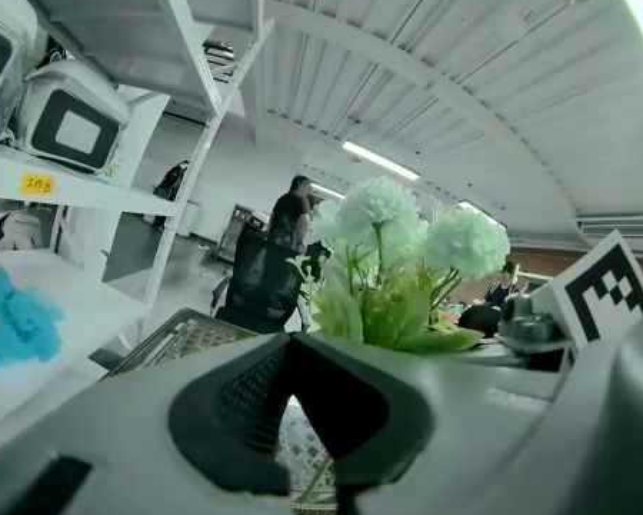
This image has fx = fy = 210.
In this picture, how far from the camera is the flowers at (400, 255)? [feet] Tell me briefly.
Looks like 0.5 ft.

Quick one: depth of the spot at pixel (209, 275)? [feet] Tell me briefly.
Roughly 9.5 ft.

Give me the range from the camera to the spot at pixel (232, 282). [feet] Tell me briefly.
4.5 ft.

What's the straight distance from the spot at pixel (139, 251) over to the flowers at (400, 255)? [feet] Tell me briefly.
Roughly 9.7 ft.

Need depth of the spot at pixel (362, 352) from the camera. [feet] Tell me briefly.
It's 0.3 ft away.

